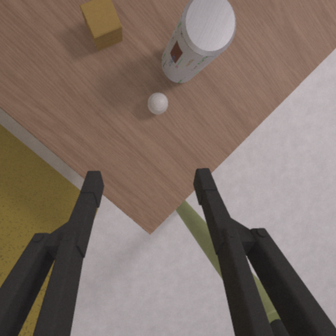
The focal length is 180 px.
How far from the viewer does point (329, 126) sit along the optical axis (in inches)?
54.52

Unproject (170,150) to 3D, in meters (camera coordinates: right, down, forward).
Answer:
(0.003, -0.033, 0.353)

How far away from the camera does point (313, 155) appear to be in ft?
4.593

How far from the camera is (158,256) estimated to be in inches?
49.90

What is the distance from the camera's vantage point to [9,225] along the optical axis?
494 mm

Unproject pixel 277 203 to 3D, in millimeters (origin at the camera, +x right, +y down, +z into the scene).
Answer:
(775, 253, 1408)

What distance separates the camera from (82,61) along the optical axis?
11.45 inches

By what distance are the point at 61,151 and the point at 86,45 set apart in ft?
0.599

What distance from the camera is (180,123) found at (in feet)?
1.143

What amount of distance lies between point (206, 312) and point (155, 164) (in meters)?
1.594

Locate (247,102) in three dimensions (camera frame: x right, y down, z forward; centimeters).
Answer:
(15.0, -12.5, 37.2)

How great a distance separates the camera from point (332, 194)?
150.1 cm

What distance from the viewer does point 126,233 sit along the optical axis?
118.3cm

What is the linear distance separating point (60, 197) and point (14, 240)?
1.237 feet

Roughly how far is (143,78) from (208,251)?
0.651 meters

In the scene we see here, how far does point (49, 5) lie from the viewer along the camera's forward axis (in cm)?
26.6
